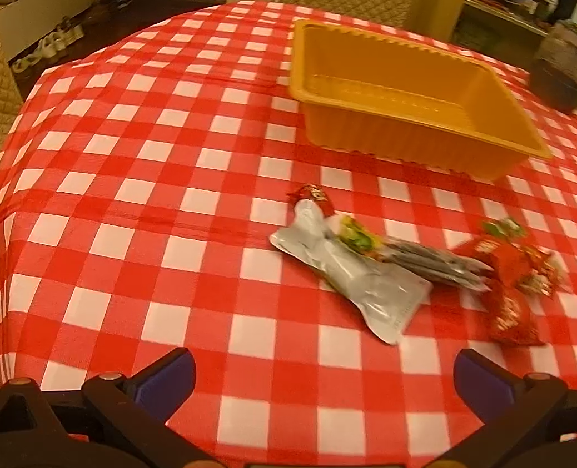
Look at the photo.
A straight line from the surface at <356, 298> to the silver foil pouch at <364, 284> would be 11mm long.
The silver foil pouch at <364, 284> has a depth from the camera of 271mm.
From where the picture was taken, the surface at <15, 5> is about 1608mm away.
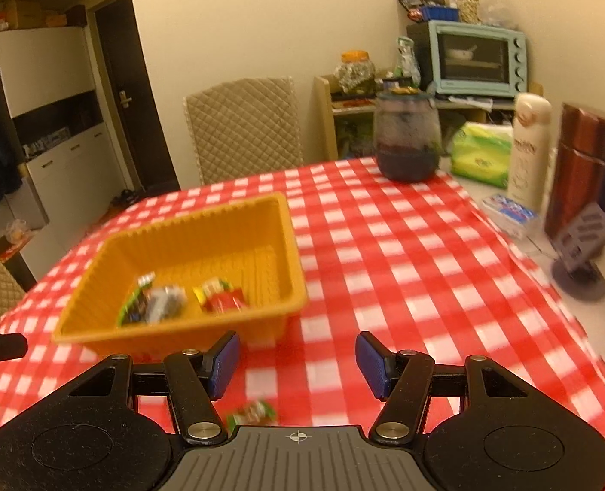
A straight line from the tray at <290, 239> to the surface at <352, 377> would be 150mm long.
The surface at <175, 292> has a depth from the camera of 356mm.
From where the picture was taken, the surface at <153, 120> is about 2799mm away.
